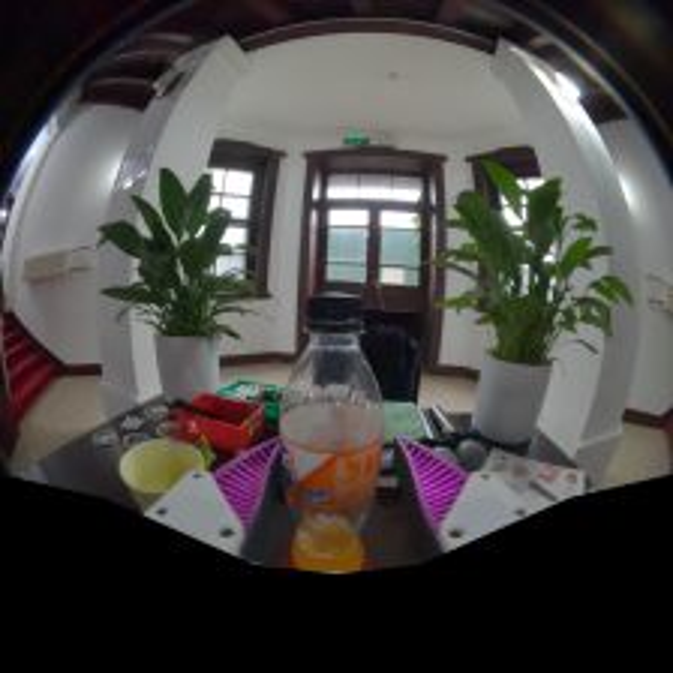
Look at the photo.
1. Work out how far the yellow-green bowl at column 160, row 467 is from the dark-framed double door at column 377, row 226.
approximately 146.4 inches
2. Is the dark-framed double door at column 377, row 226 in excess of 60 inches from the lens?
yes
3. Could you estimate how far the yellow-green bowl at column 160, row 467 is from the camera?
approximately 8.1 inches
4. Which sits closer to the camera, pixel column 262, row 139 or the potted plant at column 187, row 271, in this frame?
the potted plant at column 187, row 271
5. How far is pixel column 488, row 250 from where the picture was taken?
approximately 16.0 inches
6. pixel column 383, row 328 or pixel column 307, row 274 nearer to camera
pixel column 383, row 328
7. Camera distance of pixel column 196, row 322?
approximately 20.0 inches
